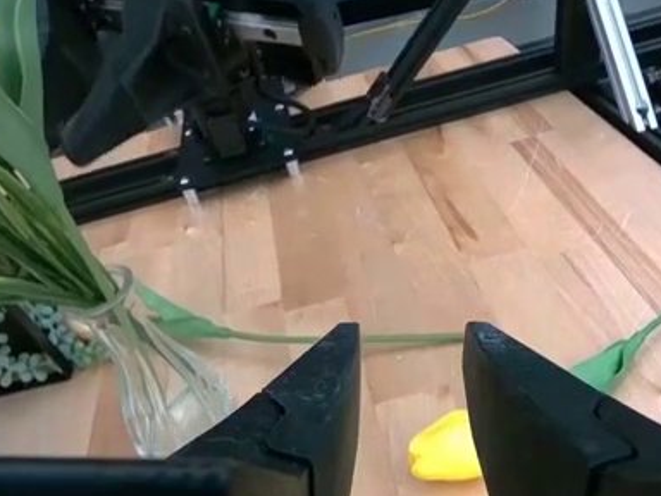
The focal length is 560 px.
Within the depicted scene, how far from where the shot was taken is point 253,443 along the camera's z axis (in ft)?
0.202

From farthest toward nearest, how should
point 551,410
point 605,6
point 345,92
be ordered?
point 345,92
point 605,6
point 551,410

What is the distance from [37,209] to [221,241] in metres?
0.279

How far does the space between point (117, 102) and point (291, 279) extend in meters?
0.252

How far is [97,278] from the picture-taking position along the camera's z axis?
0.852 ft

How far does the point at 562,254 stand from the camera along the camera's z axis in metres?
0.405

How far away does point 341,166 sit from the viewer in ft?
1.834

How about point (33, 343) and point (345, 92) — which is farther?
point (345, 92)

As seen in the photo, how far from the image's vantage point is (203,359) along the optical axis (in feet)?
1.318

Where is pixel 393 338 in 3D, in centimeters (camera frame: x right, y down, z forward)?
(4.3, 6.1, 37.6)

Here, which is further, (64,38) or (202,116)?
(202,116)

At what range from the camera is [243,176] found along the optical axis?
0.563m

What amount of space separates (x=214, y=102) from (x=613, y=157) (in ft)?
1.200

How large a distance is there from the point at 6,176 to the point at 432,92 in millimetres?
470

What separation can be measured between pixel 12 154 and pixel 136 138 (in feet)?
1.662

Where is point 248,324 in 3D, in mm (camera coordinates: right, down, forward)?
(-61, 58, 420)

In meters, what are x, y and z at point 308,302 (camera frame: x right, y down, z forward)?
(-0.016, 0.041, 0.423)

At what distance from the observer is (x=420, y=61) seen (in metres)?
0.537

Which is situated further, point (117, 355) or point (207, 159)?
point (207, 159)

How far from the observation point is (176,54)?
0.227 m

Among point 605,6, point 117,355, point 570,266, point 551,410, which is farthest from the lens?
point 605,6

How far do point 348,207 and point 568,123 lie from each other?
0.233 metres

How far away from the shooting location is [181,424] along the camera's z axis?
1.125 feet
